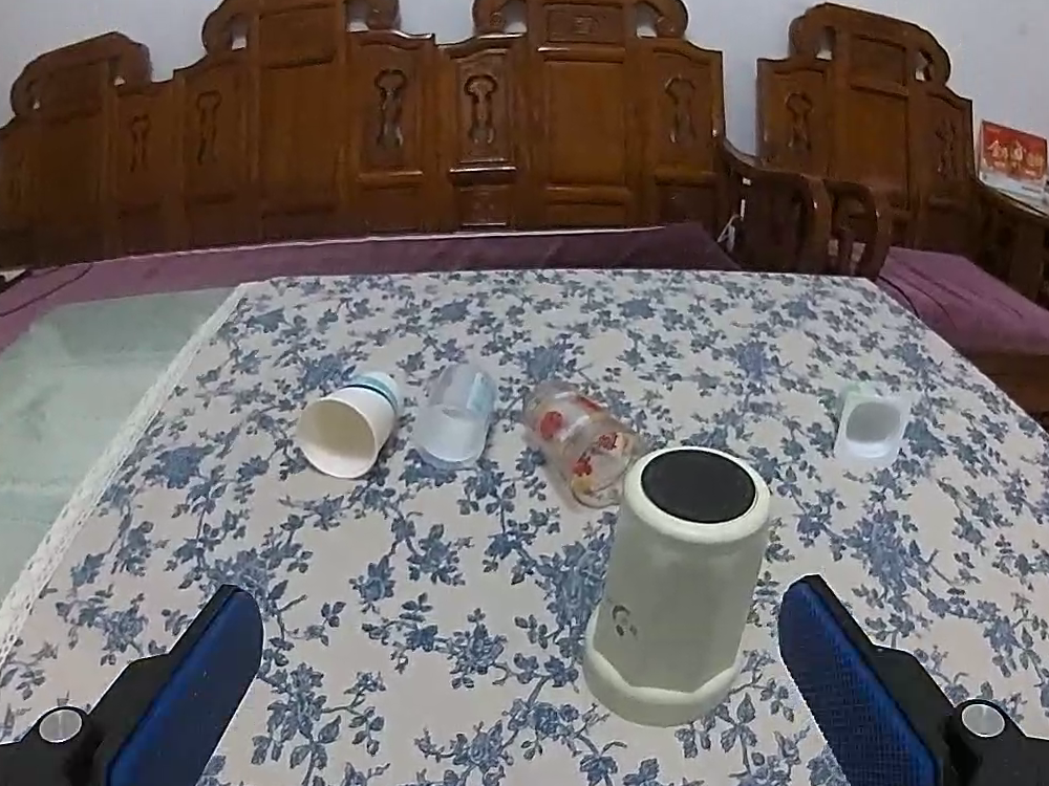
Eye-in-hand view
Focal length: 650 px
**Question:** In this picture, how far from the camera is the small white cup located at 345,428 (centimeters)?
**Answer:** 48.7 cm

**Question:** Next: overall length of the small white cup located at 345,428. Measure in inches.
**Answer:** 3.9 in

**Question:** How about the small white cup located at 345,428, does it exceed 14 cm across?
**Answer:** No

